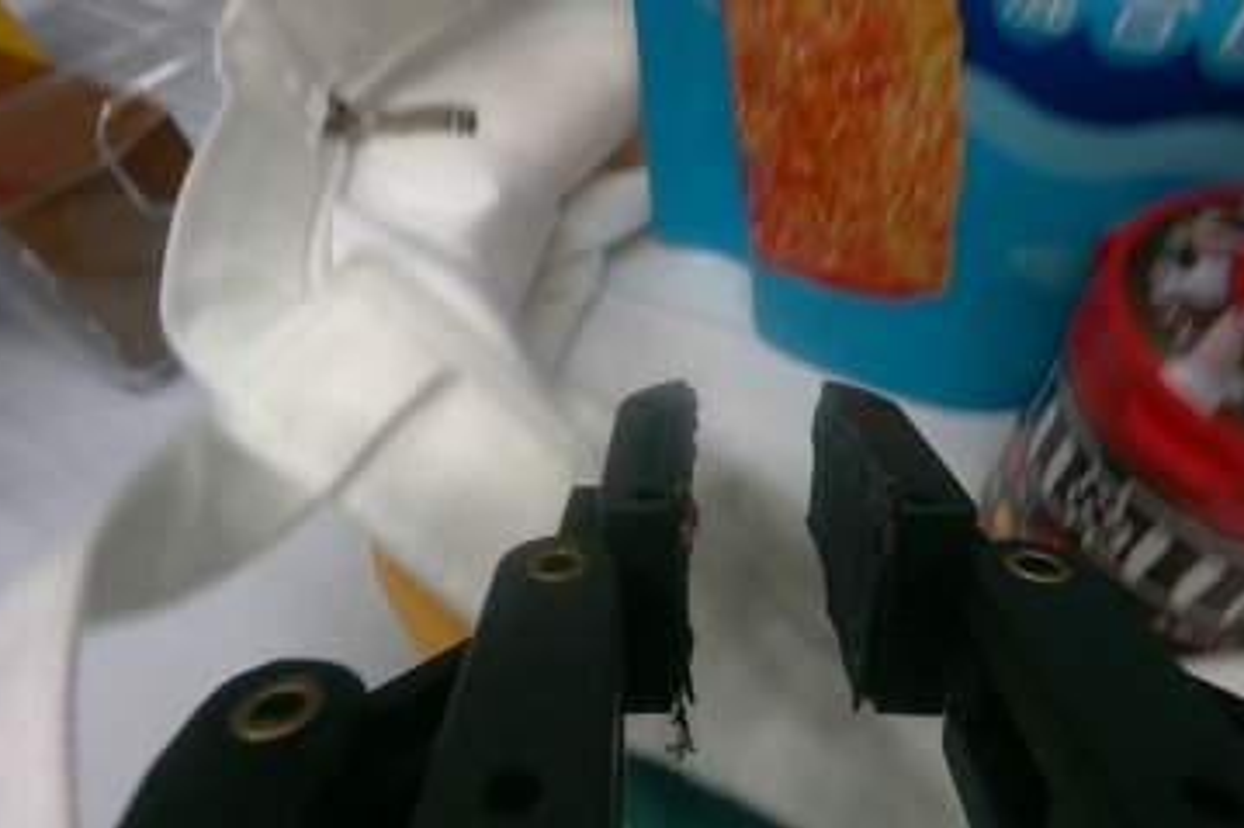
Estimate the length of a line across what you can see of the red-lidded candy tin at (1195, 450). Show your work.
Physical span ≈ 7.5 cm
Endpoints: (1195, 192), (1195, 649)
Span in pixels = 649 − 192 = 457 px
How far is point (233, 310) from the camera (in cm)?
14.2
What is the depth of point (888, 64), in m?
0.138
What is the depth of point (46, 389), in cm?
21.4
